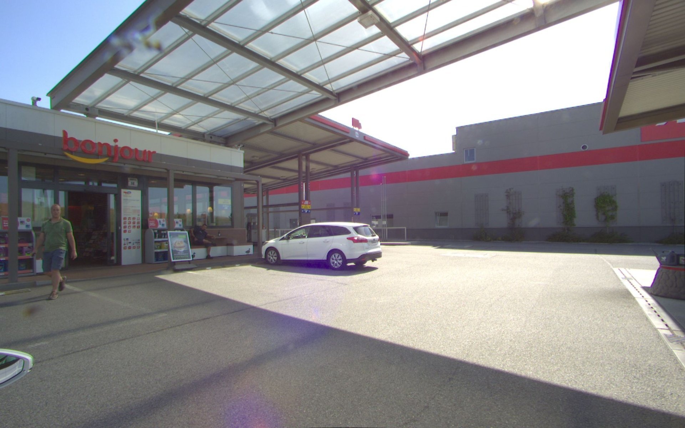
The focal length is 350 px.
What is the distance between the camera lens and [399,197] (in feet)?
105

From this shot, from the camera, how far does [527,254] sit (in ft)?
56.0

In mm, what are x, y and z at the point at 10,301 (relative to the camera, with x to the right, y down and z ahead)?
(-6130, 1436, 6454)

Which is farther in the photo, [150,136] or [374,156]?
[374,156]

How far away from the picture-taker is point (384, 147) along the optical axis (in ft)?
74.2

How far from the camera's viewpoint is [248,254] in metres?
14.9

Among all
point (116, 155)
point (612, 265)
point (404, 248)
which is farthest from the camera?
point (404, 248)

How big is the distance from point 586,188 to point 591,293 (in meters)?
20.4

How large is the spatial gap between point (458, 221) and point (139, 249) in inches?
941

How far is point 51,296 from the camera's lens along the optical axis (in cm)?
674

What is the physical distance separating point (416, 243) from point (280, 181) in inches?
551

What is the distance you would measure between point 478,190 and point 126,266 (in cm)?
2490

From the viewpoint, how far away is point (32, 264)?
925 cm

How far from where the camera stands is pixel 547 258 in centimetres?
1537

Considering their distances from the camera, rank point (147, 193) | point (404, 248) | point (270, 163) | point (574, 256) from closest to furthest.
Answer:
point (147, 193), point (574, 256), point (404, 248), point (270, 163)

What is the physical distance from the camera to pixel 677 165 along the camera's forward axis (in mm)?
21532

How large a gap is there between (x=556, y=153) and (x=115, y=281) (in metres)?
27.3

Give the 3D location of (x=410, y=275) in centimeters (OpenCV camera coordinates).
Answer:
(197, 154, 1019)

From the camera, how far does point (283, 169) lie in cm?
2696

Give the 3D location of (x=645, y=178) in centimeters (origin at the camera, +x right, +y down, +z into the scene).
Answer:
(1935, -260, 2238)

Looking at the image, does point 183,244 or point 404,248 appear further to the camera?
point 404,248

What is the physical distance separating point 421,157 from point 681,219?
17.5 m

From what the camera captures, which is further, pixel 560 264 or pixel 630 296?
pixel 560 264
